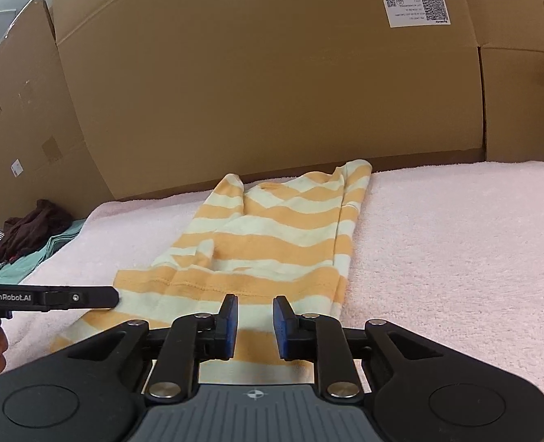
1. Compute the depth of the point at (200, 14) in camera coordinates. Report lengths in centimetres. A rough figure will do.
The camera is 34 centimetres from the point at (200, 14).
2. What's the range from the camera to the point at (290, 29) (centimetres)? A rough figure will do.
Estimated at 33 centimetres.
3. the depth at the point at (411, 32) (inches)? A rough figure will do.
It's roughly 11 inches from the lens.
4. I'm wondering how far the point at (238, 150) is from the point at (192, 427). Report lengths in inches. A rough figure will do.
That's roughly 17 inches.
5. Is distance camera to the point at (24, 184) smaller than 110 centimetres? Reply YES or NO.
YES
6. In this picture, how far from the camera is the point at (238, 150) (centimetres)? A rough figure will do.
Approximately 45 centimetres.
